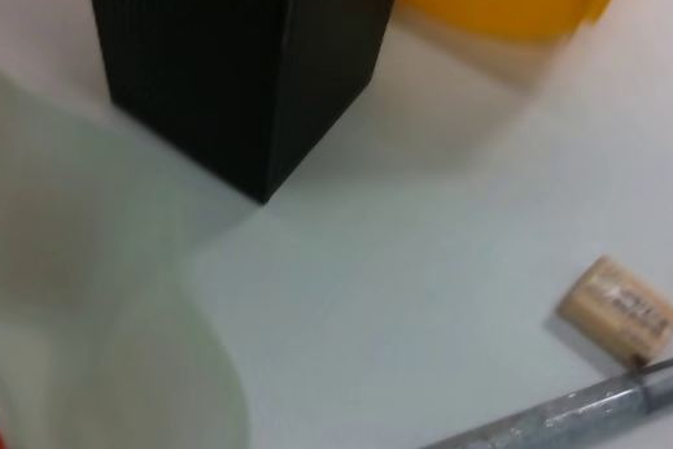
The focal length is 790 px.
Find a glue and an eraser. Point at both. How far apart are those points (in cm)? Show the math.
Glue: pixel (523, 435), depth ≈ 23.8 cm
Eraser: pixel (620, 308), depth ≈ 25.9 cm
Gap in the image plane ≈ 5.2 cm
Depth gap = 25.9 − 23.8 = 2.1 cm
Distance = √(gap in the image plane² + depth gap²) = √(5.2² + 2.1²) = 5.6 cm
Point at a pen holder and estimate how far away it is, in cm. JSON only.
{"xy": [237, 47], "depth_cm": 21.4}
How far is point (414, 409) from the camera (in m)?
0.251
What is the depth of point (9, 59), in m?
0.300
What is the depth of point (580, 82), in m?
0.315
